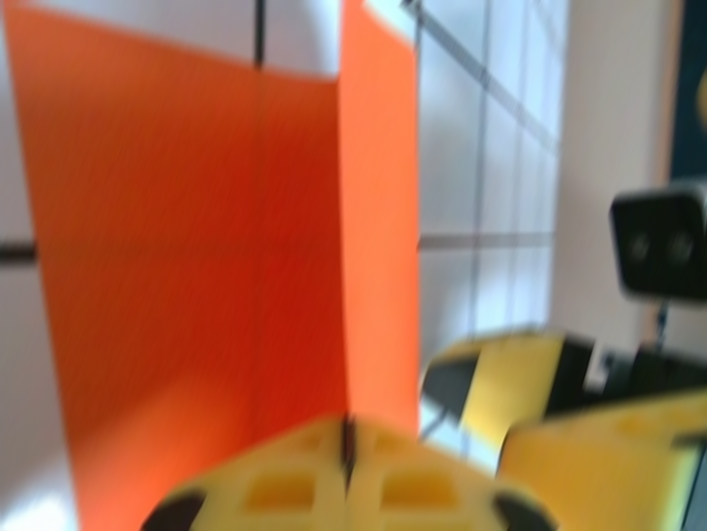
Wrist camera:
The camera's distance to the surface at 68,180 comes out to 8.4 cm.
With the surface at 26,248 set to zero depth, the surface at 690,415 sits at 3.9 cm.
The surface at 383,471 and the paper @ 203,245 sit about 6.9 cm from each other.
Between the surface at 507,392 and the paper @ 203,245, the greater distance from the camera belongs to the surface at 507,392.
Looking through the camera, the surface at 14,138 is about 7.7 cm away.
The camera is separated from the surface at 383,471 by 7.0 cm.
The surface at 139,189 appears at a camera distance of 9.7 cm.
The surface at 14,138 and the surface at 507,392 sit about 17.8 cm from each other.
